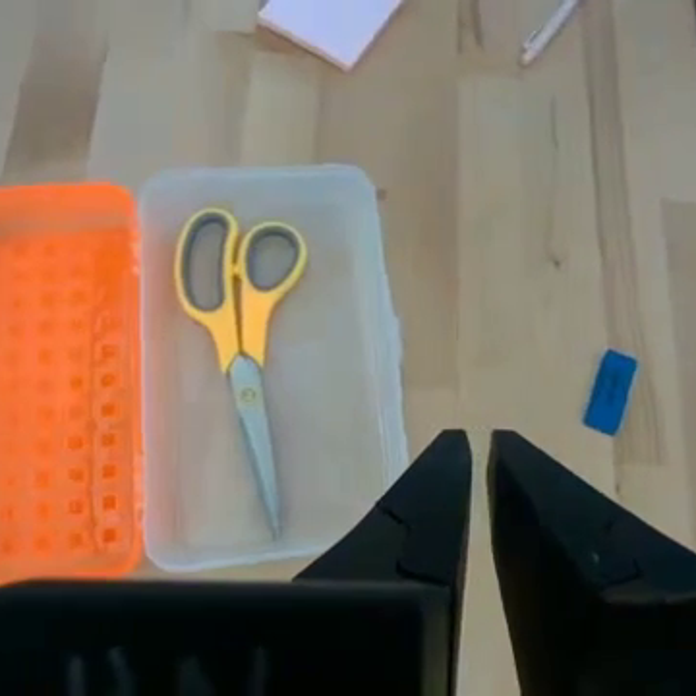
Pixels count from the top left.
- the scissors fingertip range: 11.4 inches
